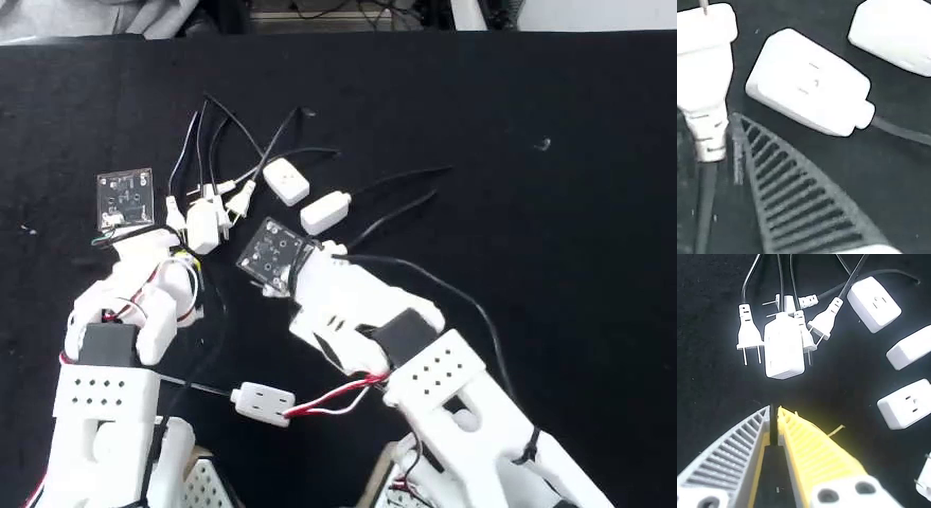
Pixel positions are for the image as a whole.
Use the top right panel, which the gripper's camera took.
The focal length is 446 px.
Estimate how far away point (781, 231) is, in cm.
8.7
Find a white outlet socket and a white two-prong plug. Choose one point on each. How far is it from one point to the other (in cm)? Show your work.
White outlet socket: at (810, 83), depth ≈ 18.7 cm
White two-prong plug: at (681, 42), depth ≈ 9.8 cm
Difference across the image ≈ 4.4 cm
Depth difference = 18.7 − 9.8 = 8.9 cm
Straight-line distance = √(difference across the image² + depth difference²) = √(4.4² + 8.9²) = 9.9 cm
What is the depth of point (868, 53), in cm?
21.5
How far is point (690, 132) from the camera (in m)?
0.117
